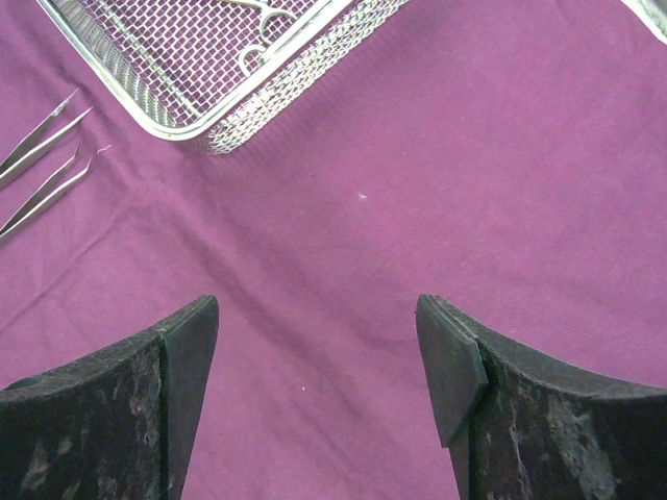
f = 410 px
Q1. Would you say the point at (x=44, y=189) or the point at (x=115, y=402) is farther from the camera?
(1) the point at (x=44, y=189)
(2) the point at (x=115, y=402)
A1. 1

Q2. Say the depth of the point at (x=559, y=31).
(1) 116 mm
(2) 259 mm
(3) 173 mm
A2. 2

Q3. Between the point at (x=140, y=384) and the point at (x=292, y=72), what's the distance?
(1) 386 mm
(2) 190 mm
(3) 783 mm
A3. 2

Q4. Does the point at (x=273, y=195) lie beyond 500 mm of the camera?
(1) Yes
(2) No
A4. 2

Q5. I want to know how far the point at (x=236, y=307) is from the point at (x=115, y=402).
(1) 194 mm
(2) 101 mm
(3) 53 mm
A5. 1

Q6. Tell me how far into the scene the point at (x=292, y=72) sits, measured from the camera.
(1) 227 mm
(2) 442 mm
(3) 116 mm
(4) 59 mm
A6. 1

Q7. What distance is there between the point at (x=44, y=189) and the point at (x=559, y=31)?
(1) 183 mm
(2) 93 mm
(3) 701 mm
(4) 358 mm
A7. 4

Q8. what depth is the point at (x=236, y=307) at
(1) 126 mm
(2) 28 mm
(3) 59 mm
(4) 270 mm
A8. 4

